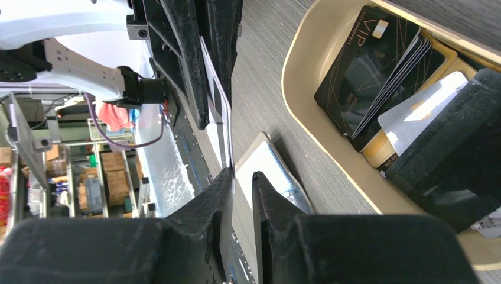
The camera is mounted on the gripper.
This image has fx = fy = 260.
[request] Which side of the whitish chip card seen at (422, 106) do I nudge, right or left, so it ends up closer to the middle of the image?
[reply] right
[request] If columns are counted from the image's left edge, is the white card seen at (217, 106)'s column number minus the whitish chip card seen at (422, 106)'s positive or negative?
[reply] negative
